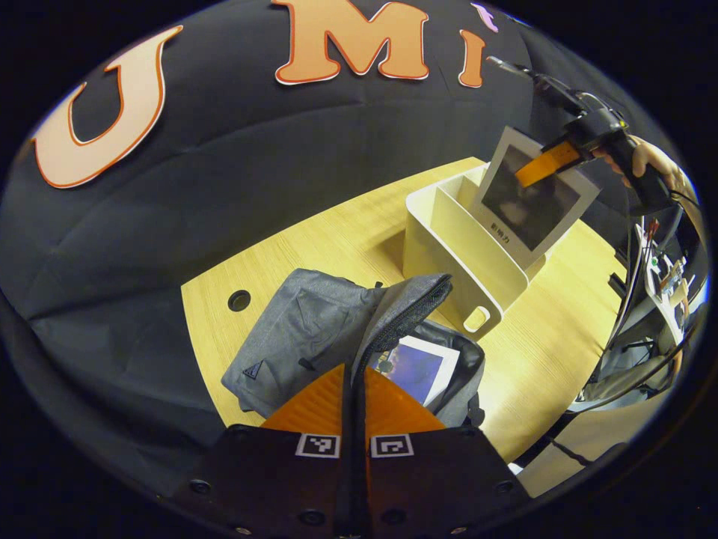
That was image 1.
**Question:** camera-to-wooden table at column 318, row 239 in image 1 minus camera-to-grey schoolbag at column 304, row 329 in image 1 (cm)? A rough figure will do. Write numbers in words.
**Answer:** seventeen centimetres

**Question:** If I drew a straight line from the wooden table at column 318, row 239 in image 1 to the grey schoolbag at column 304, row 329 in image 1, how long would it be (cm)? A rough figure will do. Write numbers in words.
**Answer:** twenty-six centimetres

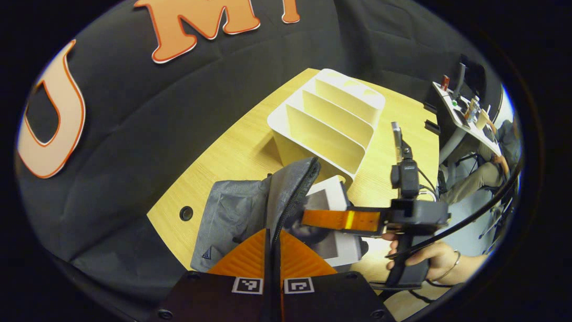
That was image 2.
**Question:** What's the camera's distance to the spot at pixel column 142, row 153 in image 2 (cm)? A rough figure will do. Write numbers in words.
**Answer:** thirty-two centimetres

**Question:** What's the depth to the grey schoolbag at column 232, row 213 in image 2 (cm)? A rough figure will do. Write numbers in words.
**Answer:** thirty-nine centimetres

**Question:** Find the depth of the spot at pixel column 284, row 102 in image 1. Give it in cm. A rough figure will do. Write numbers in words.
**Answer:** twenty-nine centimetres

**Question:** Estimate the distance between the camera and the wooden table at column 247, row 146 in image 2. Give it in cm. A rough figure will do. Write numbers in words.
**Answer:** fifty-six centimetres

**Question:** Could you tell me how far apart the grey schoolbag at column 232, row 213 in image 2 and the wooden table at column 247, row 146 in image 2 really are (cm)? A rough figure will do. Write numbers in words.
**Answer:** twenty-seven centimetres

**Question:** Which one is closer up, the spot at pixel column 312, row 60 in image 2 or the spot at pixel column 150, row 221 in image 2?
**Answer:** the spot at pixel column 150, row 221 in image 2

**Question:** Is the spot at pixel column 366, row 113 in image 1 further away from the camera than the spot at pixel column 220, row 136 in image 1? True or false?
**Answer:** true

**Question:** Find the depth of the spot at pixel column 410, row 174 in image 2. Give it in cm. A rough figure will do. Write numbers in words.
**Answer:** sixteen centimetres

